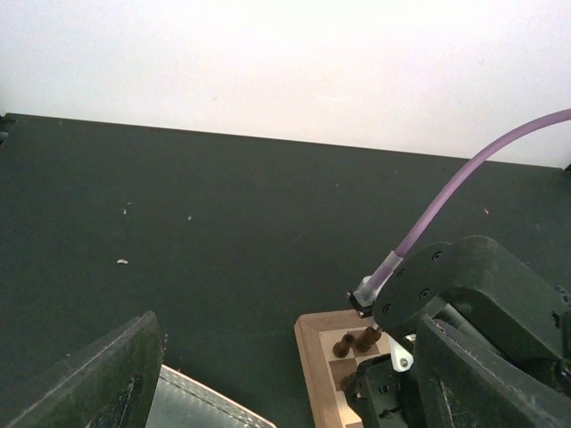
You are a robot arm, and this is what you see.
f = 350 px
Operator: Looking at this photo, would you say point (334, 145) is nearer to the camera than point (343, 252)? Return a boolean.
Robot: False
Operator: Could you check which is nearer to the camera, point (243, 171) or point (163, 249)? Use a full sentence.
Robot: The nearer to the camera, of point (243, 171) and point (163, 249), is point (163, 249).
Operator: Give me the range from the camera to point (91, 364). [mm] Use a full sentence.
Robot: The camera is separated from point (91, 364) by 65 millimetres.
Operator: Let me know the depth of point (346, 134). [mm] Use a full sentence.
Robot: Relative to the camera, point (346, 134) sits at a depth of 688 millimetres.
